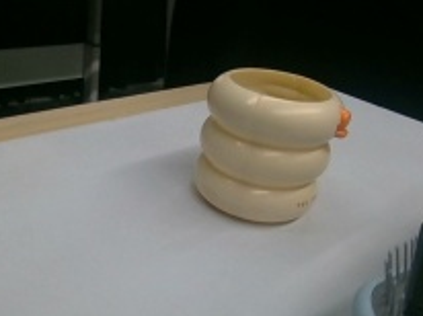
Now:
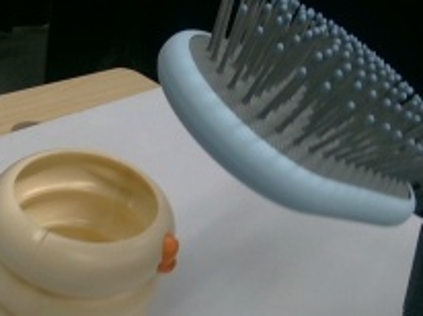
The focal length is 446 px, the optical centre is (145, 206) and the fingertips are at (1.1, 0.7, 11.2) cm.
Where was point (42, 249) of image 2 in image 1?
[256, 109]
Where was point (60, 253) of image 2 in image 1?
[270, 111]
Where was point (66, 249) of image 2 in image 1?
[274, 107]
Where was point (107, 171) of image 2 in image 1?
[286, 80]
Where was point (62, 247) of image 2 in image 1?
[271, 106]
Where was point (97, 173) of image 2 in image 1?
[278, 80]
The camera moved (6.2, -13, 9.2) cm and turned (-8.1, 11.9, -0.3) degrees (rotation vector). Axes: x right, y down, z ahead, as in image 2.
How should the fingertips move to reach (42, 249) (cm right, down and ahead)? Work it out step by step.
Match in image 1: (256, 109)
Lens distortion: small
With the camera's turn undone = (256, 109) rotated by (8.1, -11.9, 0.3) degrees = (164, 45)
Parallax in y = 45 - 249 = -204 px
Pixels from centre = 45 - 206 = -161 px
Depth = (focal length * move down - pixels from centre * move ahead) / parallax = (446 * (-13) - (-161) * 9.2) / (-204) = (-5798 - (-1481.2)) / (-204) = -4316.8 / (-204) = 21.2 cm
Right of the camera = (x - centre x) * depth / focal length = (42 - 145) * 21.2 / 446 = -4.9 cm
Down from the camera = (y - centre y) * depth / focal length = (249 - 206) * 21.2 / 446 = 2.0 cm
Offset = (right, down, depth) - fingertips = (-4.9, 2.0, 21.2) - (1.1, 0.7, 11.2) = (-6.0, 1.3, 10.0) cm
If I closed now, would that point be between the fingertips? no
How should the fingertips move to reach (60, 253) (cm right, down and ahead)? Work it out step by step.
Match in image 1: (270, 111)
Lens distortion: small
With the camera's turn undone = (270, 111) rotated by (8.1, -11.9, 0.3) degrees = (178, 48)
Parallax in y = 48 - 253 = -205 px
Pixels from centre = 48 - 206 = -158 px
Depth = (focal length * move down - pixels from centre * move ahead) / parallax = (446 * (-13) - (-158) * 9.2) / (-205) = (-5798 - (-1453.6)) / (-205) = -4344.4 / (-205) = 21.2 cm
Right of the camera = (x - centre x) * depth / focal length = (60 - 145) * 21.2 / 446 = -4.0 cm
Down from the camera = (y - centre y) * depth / focal length = (253 - 206) * 21.2 / 446 = 2.2 cm
Offset = (right, down, depth) - fingertips = (-4.0, 2.2, 21.2) - (1.1, 0.7, 11.2) = (-5.1, 1.5, 10.0) cm
If I closed now, would that point be between the fingertips? no
